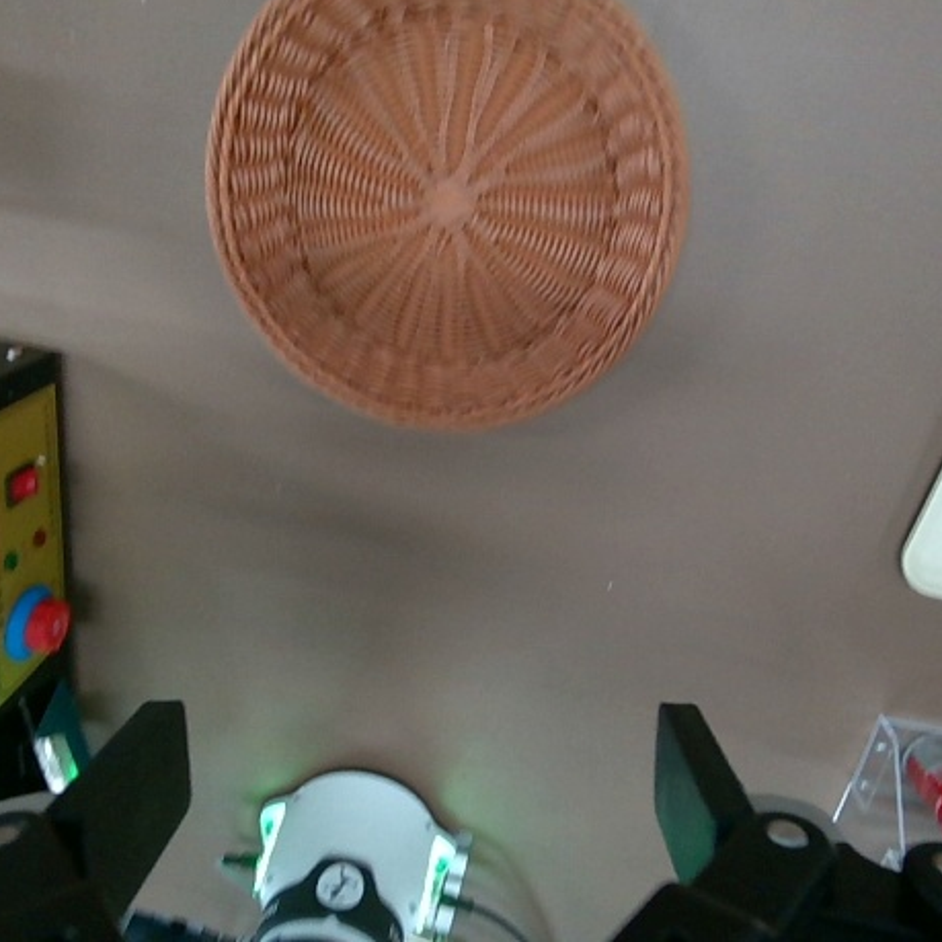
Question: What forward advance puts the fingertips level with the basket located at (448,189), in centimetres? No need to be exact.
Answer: Measured along the approach axis, the fingertips are short of the basket located at (448,189) by 39 cm.

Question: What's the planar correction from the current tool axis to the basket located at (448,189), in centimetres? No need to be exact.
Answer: In the tool frame, pointing the fingers straight at the basket located at (448,189) calls for a shift of 1 cm to the left and 17 cm up.

